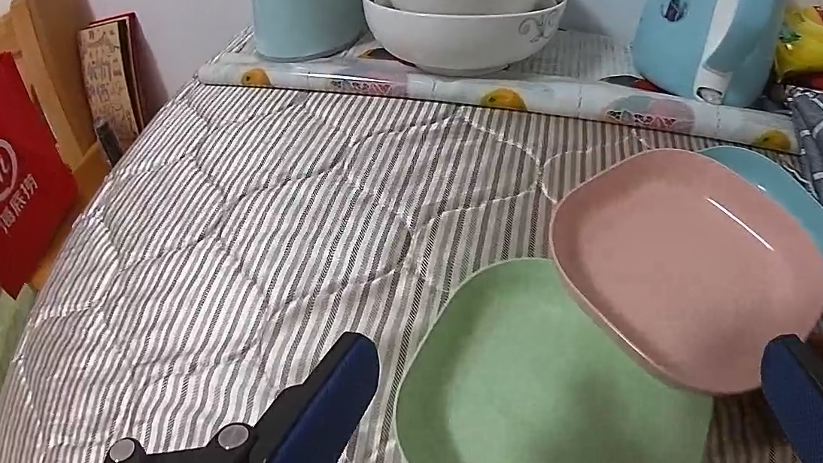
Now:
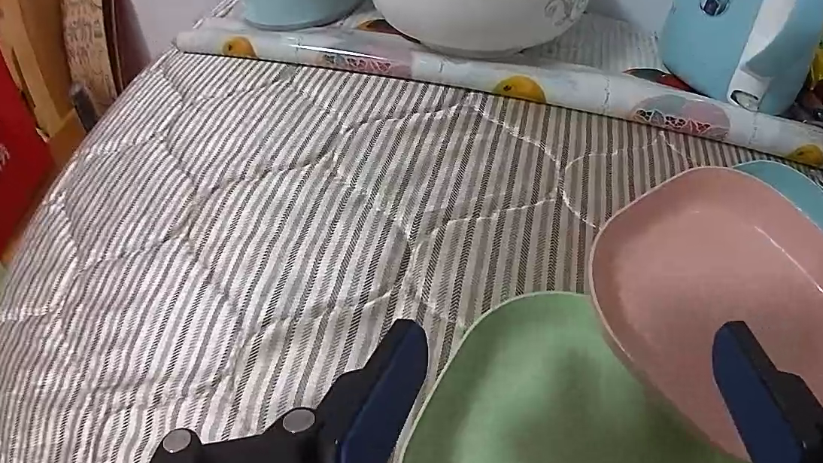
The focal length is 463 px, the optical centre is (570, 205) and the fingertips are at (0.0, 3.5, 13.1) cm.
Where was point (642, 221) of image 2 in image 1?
[598, 197]
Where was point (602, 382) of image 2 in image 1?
[572, 332]
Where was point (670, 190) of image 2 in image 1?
[624, 169]
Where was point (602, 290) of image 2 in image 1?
[564, 255]
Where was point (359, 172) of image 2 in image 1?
[366, 176]
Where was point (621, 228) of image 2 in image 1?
[577, 203]
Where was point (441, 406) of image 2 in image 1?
[431, 357]
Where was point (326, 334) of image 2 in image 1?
[340, 306]
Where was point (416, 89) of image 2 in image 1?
[413, 106]
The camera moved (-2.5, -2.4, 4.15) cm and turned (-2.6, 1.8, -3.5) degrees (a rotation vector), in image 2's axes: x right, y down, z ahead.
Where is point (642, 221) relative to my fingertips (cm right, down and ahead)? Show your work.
Same point in image 1: (598, 197)
Lens distortion: small
With the camera's turn undone = (598, 197) rotated by (2.6, -1.8, 3.5) degrees = (585, 177)
Disparity in x = 585 − 642 = -57 px
Pixels from centre = 585 − 570 = 15 px
Depth = (focal length × move right − pixels from centre × move ahead) / disparity = (463 × (-2.5) − 15 × 4.15) / (-57) = (-1157.5 − 62.25) / (-57) = -1219.75 / (-57) = 21.4 cm
Right of the camera = (x − centre x) × depth / focal length = (642 − 570) × 21.4 / 463 = 3.3 cm
Down from the camera = (y − centre y) × depth / focal length = (221 − 205) × 21.4 / 463 = 0.7 cm
From the fingertips = (right, down, depth) − fingertips = (3.3, 0.7, 21.4) − (0.0, 3.5, 13.1) = (3.3, -2.8, 8.3) cm
Between the fingers? no
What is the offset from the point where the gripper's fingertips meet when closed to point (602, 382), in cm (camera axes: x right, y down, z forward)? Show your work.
Same point in image 1: (572, 332)
Lens distortion: too large to triangulate
Estimated depth ≈ 20.9 cm
Right of the camera ≈ 1.5 cm
Down from the camera ≈ 8.4 cm
From the fingertips = (right, down, depth) − fingertips = (1.5, 8.4, 20.9) − (0.0, 3.5, 13.1) = (1.5, 4.9, 7.8) cm
Between the fingers? no
